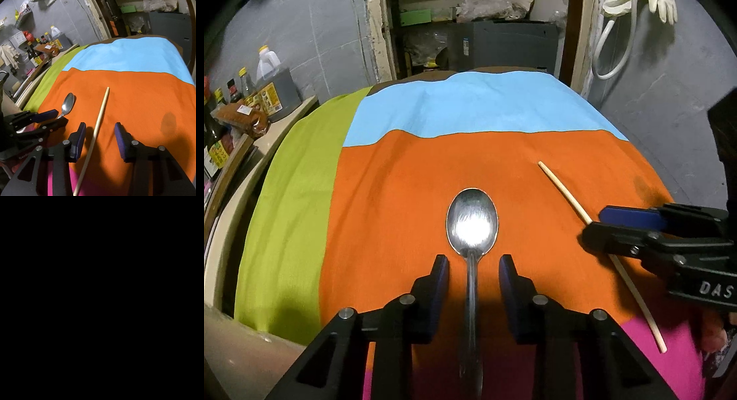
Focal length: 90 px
A string stretched from the spoon at (68, 104) to the spot at pixel (78, 50) would measure 313 millimetres.
Seen from the camera, the dark stain at (169, 122) lies at a depth of 88 millimetres.
The camera sees the single wooden chopstick at (100, 117) at a depth of 133 millimetres.
